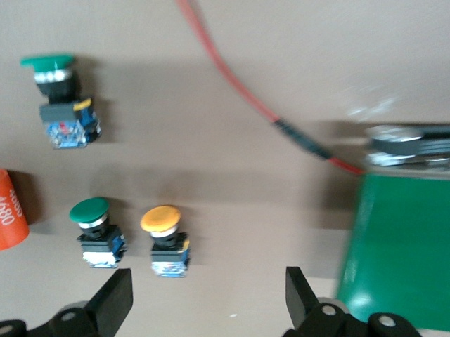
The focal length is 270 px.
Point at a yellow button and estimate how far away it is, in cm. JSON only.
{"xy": [159, 219], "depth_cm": 27.8}
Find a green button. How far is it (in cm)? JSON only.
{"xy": [88, 210], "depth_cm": 28.2}
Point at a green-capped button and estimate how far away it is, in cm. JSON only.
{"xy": [43, 63], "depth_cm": 21.4}
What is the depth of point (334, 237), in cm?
29.2
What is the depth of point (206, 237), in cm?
31.1
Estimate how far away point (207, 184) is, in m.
0.28
